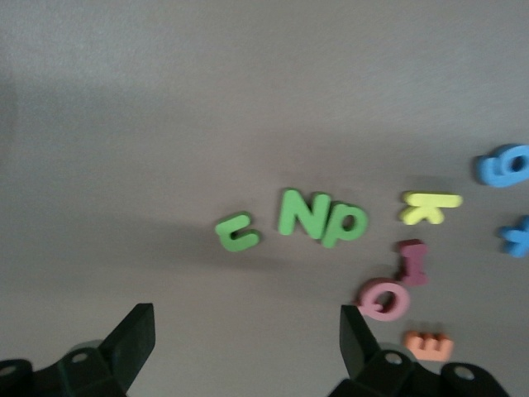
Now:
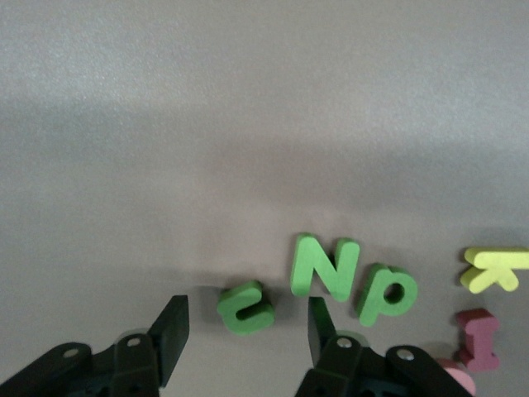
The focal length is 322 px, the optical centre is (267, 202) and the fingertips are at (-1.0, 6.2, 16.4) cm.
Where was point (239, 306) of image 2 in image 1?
[232, 228]
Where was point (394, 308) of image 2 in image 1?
[349, 234]
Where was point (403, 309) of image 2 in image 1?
[356, 235]
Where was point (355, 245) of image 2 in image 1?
[327, 196]
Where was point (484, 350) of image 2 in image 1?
[417, 270]
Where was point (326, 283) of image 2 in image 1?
[305, 225]
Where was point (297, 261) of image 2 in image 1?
[283, 209]
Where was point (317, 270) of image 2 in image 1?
[299, 215]
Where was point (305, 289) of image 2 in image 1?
[288, 230]
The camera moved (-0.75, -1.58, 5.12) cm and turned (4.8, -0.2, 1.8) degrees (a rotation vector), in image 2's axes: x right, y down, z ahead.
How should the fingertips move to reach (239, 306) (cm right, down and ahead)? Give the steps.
Match in image 1: (232, 228)
Lens distortion: small
Corrected for the turn = (232, 228) rotated by (-4.8, 0.2, -1.8) degrees = (234, 256)
Parallax in y = 256 - 306 = -50 px
Pixels from centre = 256 - 202 = 54 px
Depth = (focal length · move down - pixels from centre · move ahead) / parallax = (322 · (-1.58) - 54 · 5.12) / (-50) = (-508.76 - 276.48) / (-50) = -785.24 / (-50) = 15.7 cm
Right of the camera = (x - centre x) · depth / focal length = (239 - 267) · 15.7 / 322 = -1.4 cm
Down from the camera = (y - centre y) · depth / focal length = (306 - 202) · 15.7 / 322 = 5.1 cm
From the fingertips = (right, down, depth) - fingertips = (-1.4, 5.1, 15.7) - (-1.0, 6.2, 16.4) = (-0.4, -1.1, -0.7) cm
Between the fingers? maybe
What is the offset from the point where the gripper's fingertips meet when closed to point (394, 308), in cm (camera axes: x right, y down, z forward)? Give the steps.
Match in image 1: (349, 234)
Lens distortion: small
Corrected for the turn = (349, 234) rotated by (-4.8, 0.2, -1.8) degrees = (353, 259)
Parallax in y = 259 - 308 = -49 px
Pixels from centre = 259 - 202 = 57 px
Depth = (focal length · move down - pixels from centre · move ahead) / parallax = (322 · (-1.58) - 57 · 5.12) / (-49) = (-508.76 - 291.84) / (-49) = -800.6 / (-49) = 16.3 cm
Right of the camera = (x - centre x) · depth / focal length = (394 - 267) · 16.3 / 322 = 6.4 cm
Down from the camera = (y - centre y) · depth / focal length = (308 - 202) · 16.3 / 322 = 5.4 cm
From the fingertips = (right, down, depth) - fingertips = (6.4, 5.4, 16.3) - (-1.0, 6.2, 16.4) = (7.4, -0.8, -0.1) cm
Between the fingers? no
